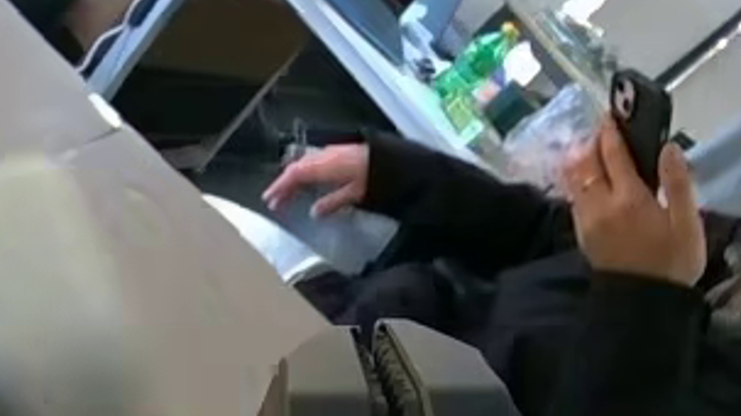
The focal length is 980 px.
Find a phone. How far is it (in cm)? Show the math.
Pixel: (641, 121)
Edges: (640, 74), (640, 179)
Apparent size = 179 - 74 = 105 px
Actual size ≈ 7.4 cm
Distance = focal length × actual size / apparent size = 980 × 7.4 / 105 = 69.1 cm
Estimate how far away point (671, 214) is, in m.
0.695
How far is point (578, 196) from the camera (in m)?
0.719
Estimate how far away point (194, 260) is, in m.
0.623
